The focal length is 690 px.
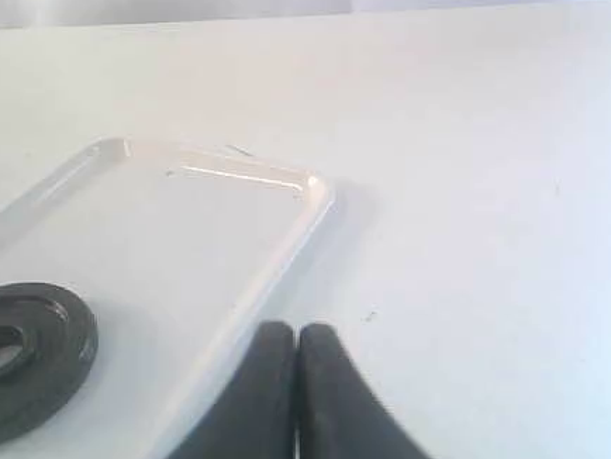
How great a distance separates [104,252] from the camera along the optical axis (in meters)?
0.410

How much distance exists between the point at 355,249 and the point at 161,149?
17.5cm

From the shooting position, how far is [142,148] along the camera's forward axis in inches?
19.54

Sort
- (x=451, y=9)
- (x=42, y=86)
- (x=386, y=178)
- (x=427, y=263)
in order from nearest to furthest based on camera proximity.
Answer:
(x=427, y=263)
(x=386, y=178)
(x=42, y=86)
(x=451, y=9)

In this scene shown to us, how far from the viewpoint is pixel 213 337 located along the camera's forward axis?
1.151 ft

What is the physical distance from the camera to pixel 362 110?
0.523m

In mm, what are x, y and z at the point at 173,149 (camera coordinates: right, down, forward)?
(-93, -56, 488)

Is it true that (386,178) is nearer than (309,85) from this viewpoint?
Yes

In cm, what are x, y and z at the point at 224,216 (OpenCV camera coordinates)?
(-5.0, -0.8, 43.0)

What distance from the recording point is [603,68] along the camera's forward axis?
54.8 centimetres

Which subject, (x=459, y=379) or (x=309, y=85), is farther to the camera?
(x=309, y=85)

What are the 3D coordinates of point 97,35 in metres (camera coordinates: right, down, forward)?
(-0.205, -0.191, 0.674)

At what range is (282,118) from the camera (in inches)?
20.55

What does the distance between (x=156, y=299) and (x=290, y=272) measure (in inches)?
2.91

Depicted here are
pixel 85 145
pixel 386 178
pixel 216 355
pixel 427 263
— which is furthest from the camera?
pixel 85 145

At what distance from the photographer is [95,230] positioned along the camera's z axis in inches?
16.83

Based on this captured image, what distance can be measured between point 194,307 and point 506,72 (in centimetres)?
33.3

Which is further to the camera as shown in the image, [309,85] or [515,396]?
[309,85]

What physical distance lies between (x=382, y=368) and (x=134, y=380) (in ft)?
0.383

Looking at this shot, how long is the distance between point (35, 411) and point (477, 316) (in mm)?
212

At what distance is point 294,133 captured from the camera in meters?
0.504

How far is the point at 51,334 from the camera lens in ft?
1.124

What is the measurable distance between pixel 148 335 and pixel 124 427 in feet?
0.174
